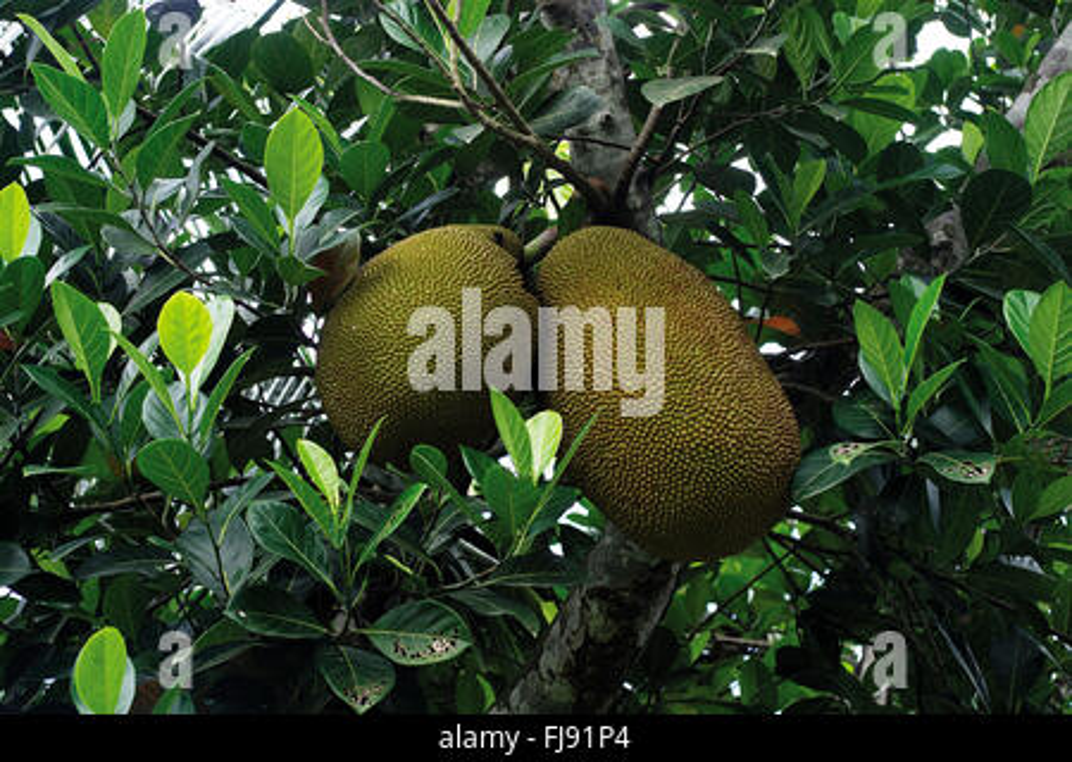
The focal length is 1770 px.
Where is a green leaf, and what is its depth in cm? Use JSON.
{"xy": [356, 479], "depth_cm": 163.2}
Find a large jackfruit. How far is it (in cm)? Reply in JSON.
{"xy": [699, 415], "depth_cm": 184.1}
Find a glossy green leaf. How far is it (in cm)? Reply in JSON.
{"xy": [82, 332], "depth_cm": 173.1}
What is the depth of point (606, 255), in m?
1.984
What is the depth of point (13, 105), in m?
2.224
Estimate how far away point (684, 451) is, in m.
1.830
